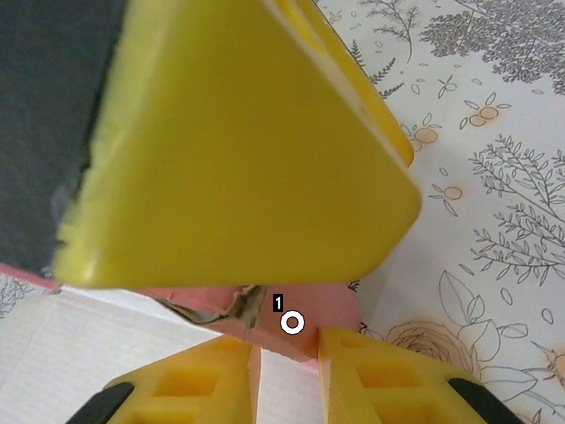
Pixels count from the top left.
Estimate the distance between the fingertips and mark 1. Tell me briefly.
My estimate: 0.012 m.
